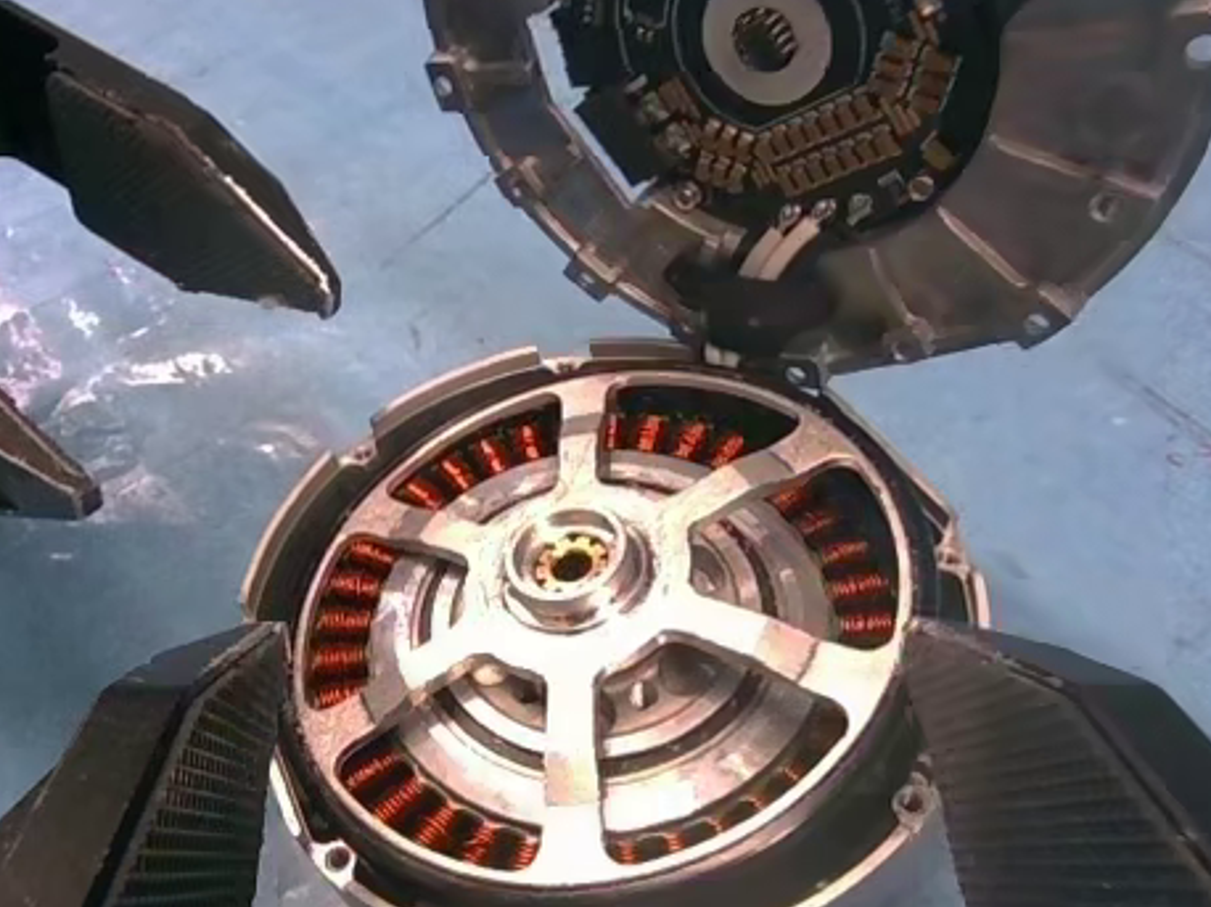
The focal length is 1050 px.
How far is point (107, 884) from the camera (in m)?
0.066
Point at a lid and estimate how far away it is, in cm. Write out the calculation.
Pixel: (834, 133)
Endpoints: (477, 136), (1209, 136)
Size in pixels = 1209 - 477 = 732 px
True size ~ 8.8 cm
Distance = focal length * true size / size in pixels = 1050 * 8.8 / 732 = 12.6 cm
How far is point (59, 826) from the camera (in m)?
0.069
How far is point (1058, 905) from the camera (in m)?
0.077
